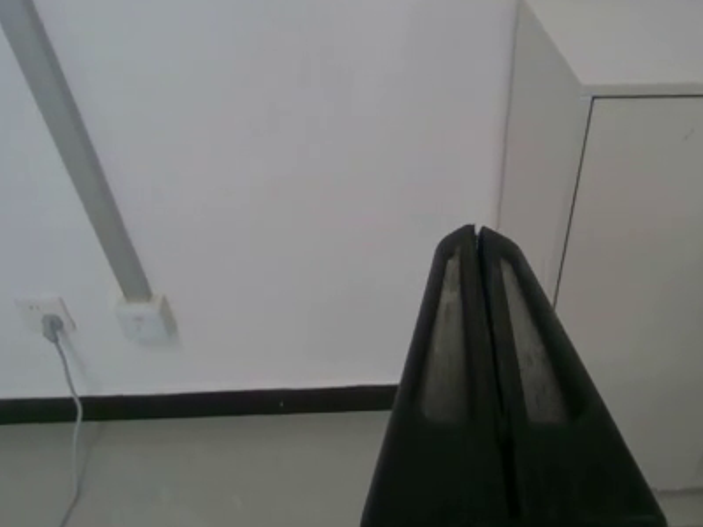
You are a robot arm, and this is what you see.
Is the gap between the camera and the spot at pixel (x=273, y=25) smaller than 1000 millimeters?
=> yes
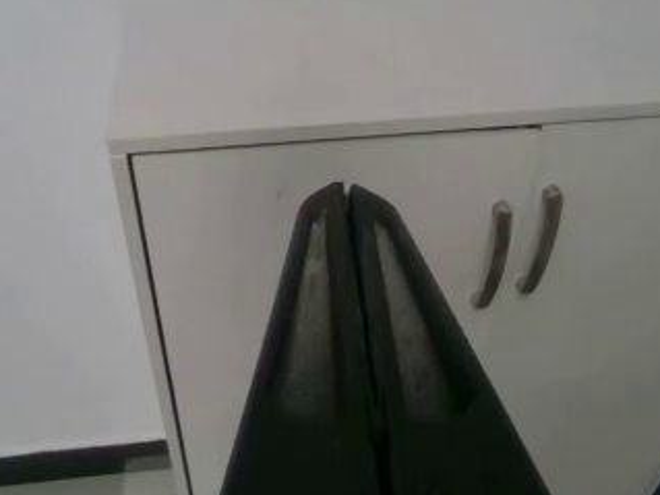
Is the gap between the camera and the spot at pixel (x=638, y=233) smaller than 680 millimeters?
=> yes
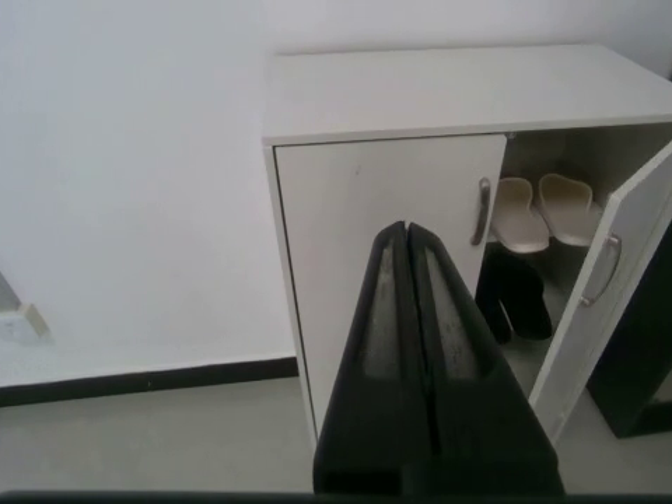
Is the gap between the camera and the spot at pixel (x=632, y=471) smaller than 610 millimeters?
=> no
